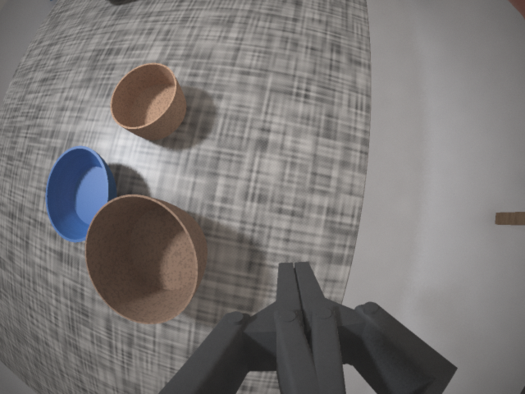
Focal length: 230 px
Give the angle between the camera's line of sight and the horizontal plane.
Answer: Roughly 86 deg.
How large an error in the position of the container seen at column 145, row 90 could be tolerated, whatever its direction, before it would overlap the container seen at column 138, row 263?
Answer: Roughly 2 inches.
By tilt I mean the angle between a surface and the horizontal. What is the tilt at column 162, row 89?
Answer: Roughly 0 deg.
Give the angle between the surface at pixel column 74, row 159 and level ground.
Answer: Roughly 70 deg.
